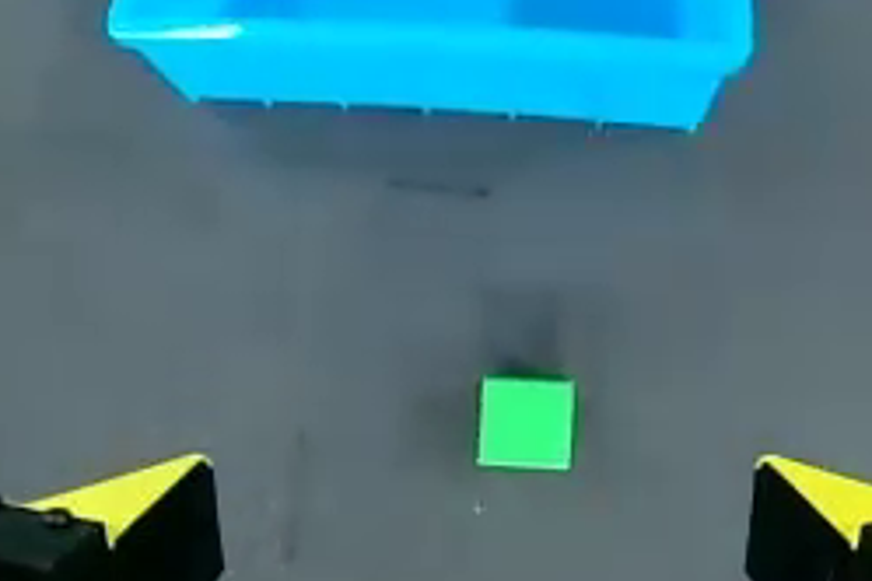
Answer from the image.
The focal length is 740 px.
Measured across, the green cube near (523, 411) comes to 1.1 inches.
